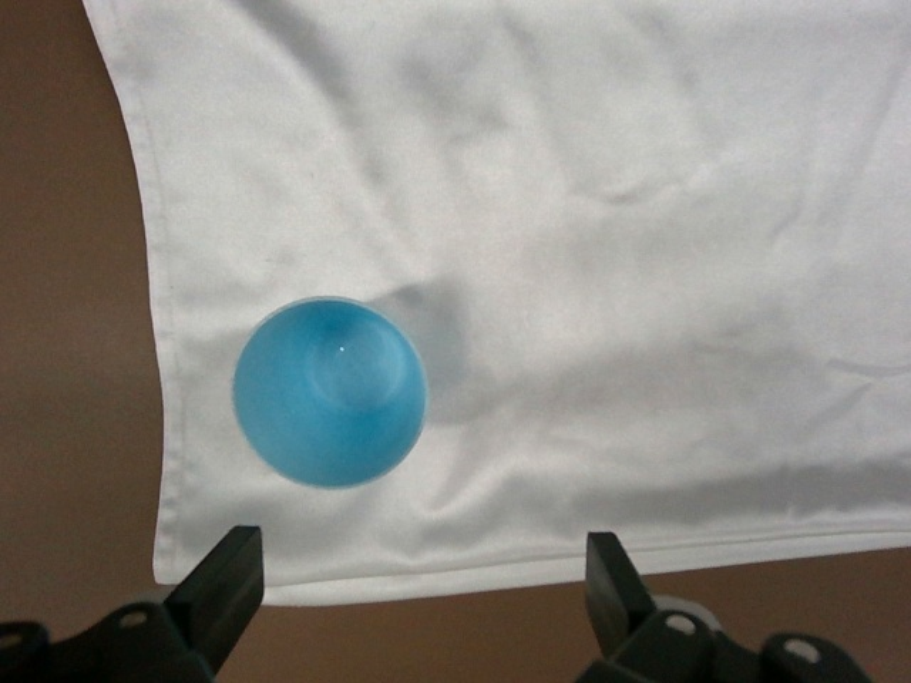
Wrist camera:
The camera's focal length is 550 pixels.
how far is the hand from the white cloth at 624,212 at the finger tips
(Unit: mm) Estimated at 211 millimeters.
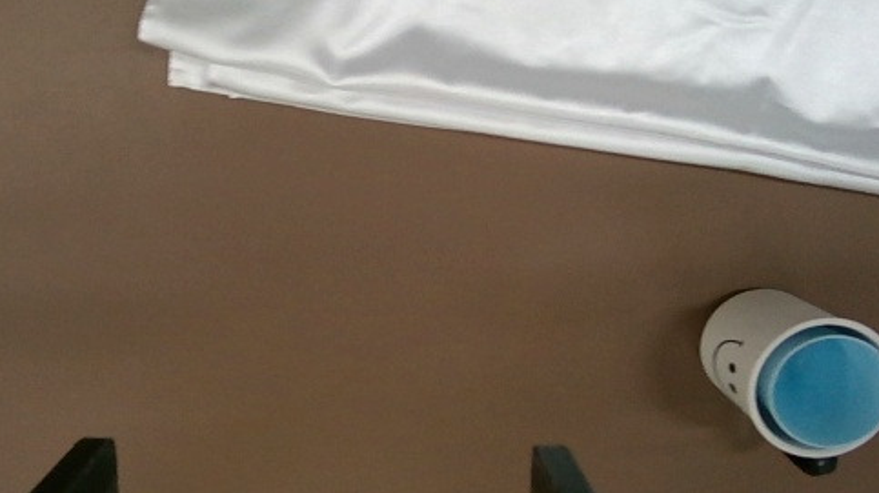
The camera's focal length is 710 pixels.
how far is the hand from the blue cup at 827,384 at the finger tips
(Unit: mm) Estimated at 426 millimeters.
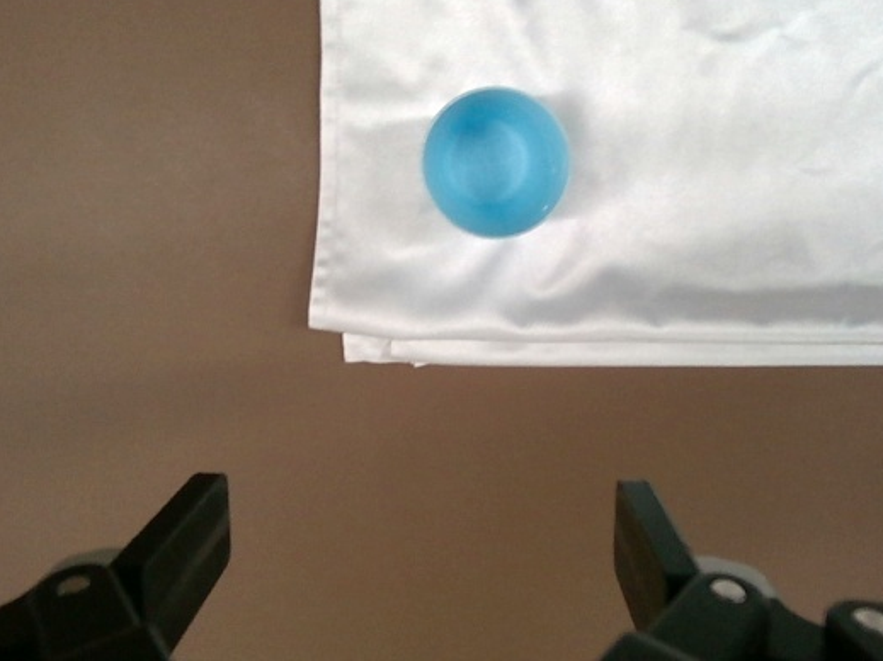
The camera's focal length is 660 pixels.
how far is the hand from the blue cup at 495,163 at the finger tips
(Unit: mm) Estimated at 203 millimeters.
